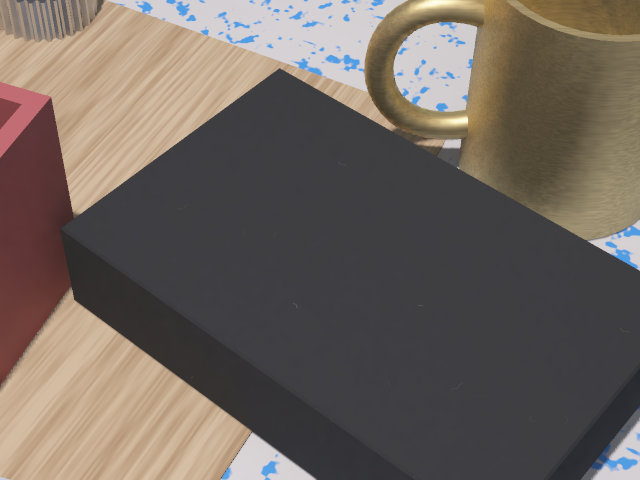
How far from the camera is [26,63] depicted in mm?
481

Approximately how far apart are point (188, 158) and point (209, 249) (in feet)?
0.133

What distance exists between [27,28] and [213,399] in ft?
0.637

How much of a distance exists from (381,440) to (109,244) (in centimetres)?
10.5

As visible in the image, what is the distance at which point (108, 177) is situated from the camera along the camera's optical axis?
439mm

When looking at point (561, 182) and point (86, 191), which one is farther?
point (86, 191)

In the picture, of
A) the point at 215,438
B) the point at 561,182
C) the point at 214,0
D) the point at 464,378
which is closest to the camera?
the point at 464,378

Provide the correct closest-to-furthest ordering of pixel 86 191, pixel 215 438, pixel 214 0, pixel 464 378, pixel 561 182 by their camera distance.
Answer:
pixel 464 378
pixel 215 438
pixel 561 182
pixel 86 191
pixel 214 0

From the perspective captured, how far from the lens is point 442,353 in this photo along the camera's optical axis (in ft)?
1.128

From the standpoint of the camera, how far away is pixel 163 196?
38.3cm

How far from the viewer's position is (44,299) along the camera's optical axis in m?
0.389

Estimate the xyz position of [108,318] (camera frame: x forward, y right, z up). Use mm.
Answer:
(389, -67, -25)

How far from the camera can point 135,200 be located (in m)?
0.382

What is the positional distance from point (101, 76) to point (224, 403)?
6.55 inches

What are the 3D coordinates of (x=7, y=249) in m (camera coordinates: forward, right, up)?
(0.356, -0.091, -0.003)

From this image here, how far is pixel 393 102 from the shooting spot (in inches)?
16.41

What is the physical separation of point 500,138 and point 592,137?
3.2 cm

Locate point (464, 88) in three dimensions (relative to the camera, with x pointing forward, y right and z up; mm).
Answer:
(477, 56, 59)

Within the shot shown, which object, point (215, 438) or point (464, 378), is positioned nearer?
point (464, 378)

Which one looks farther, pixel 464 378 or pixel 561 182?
pixel 561 182

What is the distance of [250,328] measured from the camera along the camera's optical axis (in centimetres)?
34.9

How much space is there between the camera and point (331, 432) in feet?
1.091

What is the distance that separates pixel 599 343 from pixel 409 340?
2.12 inches
